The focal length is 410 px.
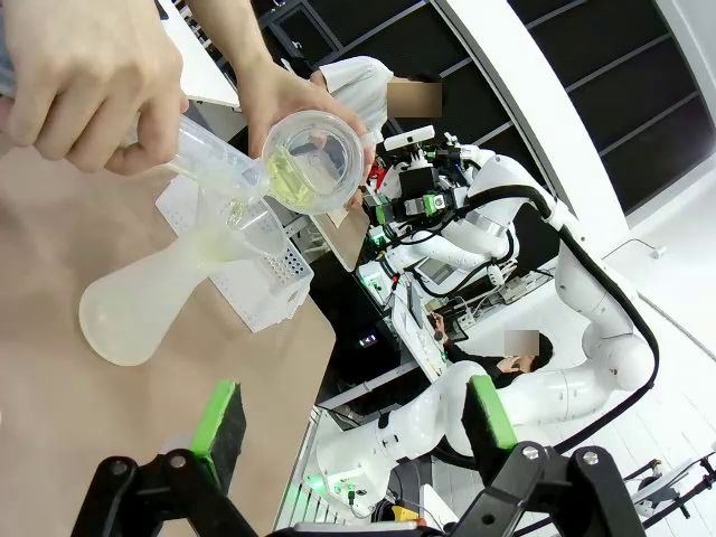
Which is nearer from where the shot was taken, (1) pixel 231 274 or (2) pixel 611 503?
(2) pixel 611 503

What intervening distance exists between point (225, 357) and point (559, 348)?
3.495 meters

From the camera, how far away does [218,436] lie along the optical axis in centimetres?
10.8

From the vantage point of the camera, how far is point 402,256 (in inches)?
73.60

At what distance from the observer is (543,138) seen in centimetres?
377.8

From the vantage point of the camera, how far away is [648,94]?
3.436 meters

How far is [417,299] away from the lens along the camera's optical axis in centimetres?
256.8

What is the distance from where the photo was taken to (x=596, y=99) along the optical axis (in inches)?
140.91

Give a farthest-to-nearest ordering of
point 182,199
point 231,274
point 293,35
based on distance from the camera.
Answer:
1. point 293,35
2. point 231,274
3. point 182,199

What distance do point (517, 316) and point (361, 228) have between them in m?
2.665

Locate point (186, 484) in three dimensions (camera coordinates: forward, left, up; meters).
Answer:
(0.084, 0.042, -0.051)

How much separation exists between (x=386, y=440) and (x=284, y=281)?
0.382 meters

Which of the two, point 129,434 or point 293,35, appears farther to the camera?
point 293,35

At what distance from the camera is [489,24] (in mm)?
3483

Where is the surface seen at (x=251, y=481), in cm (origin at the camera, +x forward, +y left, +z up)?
(44.8, 13.1, -25.6)

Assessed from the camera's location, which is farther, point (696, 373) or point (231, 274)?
point (696, 373)

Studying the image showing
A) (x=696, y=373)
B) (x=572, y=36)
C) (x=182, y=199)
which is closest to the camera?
(x=182, y=199)

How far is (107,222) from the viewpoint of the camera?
1.523ft

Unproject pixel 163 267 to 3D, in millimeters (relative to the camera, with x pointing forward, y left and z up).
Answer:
(339, 174, 7)

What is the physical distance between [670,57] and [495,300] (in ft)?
12.482

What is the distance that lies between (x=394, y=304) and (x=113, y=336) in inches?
66.11

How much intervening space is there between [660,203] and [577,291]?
4.496m

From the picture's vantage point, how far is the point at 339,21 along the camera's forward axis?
4229mm
